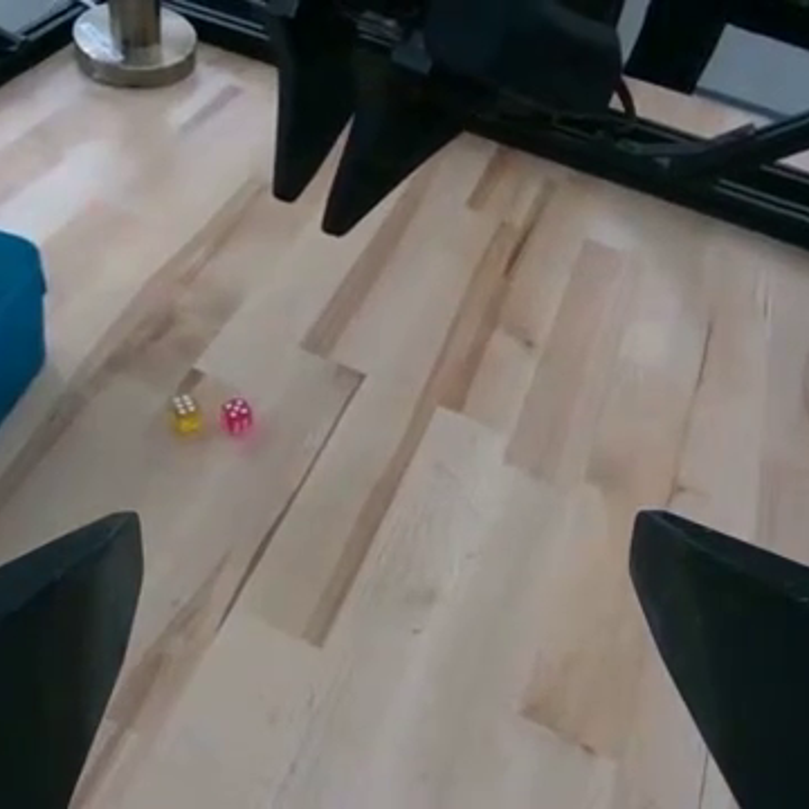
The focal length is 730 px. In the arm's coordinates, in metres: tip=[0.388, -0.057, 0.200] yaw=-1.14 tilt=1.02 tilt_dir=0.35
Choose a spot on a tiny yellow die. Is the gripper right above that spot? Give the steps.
Tiny yellow die: at (187, 419)
Where the gripper would land: (285, 806)
Error right in the image: about -0.056 m
Error up in the image: about 0.178 m
Image right, in the arm's axes = (cos(yaw), sin(yaw)) = (cos(-1.14), sin(-1.14)) = (0.418, -0.909)
Image up, in the arm's axes = (-sin(yaw), cos(yaw)) = (0.909, 0.418)
Move = error right * image right + error up * image up = -0.056 * (0.418, -0.909) + 0.178 * (0.909, 0.418) = (0.138, 0.125) m
New position = tip + move = (0.388, -0.057) + (0.138, 0.125) = (0.526, 0.068) m
Distance to move = sqrt(0.138^2 + 0.125^2) = 0.186 m
Lined up (within 0.02 m)? 0.186 >= 0.02, so no
